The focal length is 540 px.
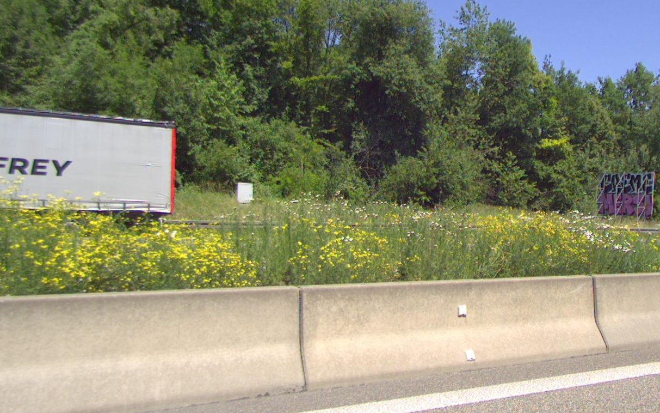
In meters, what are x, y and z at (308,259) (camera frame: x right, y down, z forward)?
(-0.21, 0.55, 5.82)

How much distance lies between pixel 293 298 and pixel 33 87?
2939 cm

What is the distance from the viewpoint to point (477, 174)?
140 feet

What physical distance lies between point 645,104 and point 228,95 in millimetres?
49121

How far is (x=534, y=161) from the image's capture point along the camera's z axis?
4767cm

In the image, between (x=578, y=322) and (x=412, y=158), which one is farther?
(x=412, y=158)

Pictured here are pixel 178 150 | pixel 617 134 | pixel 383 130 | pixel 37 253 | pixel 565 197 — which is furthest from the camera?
pixel 617 134

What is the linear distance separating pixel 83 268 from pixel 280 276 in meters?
1.79

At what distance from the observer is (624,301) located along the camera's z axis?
20.0 feet

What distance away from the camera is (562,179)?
45095mm

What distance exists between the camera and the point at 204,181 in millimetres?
19205

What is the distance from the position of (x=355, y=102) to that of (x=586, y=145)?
22.0m

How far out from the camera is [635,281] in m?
6.17

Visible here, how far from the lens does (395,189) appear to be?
33.2m

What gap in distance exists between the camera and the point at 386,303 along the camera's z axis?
16.4 ft

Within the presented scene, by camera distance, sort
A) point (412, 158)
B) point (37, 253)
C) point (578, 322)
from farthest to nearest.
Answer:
point (412, 158) → point (578, 322) → point (37, 253)

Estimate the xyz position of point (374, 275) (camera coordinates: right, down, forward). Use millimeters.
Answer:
(477, 711, 5711)

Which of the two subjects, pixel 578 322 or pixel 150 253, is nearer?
pixel 150 253

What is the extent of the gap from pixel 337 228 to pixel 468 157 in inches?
1518

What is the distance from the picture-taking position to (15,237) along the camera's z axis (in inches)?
182

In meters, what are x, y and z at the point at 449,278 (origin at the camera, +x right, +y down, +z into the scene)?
(1.22, 0.70, 5.34)

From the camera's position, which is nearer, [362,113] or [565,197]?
[362,113]

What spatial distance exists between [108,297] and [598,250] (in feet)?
18.7
